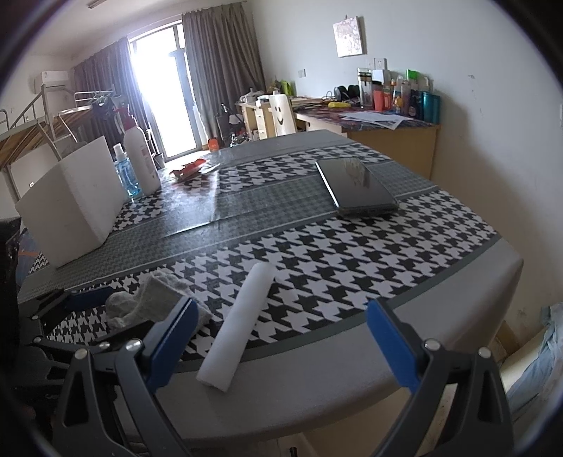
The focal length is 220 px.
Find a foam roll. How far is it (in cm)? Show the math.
Pixel: (243, 316)
Opposite edges: (224, 318), (252, 331)
Span in the image = sqrt((252 - 224)**2 + (331 - 318)**2) = 31 px
Physical span ~ 2.0 cm
Distance from the camera = focal length * physical span / span in the image = 220 * 2.0 / 31 = 14.2 cm
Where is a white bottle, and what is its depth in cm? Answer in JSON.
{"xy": [141, 158], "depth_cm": 32.7}
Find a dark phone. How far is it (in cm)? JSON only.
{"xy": [355, 186], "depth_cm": 24.3}
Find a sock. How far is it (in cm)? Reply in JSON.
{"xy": [148, 299], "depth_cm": 15.1}
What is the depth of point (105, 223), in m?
0.277
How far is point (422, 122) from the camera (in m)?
0.650
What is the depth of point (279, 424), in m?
0.087
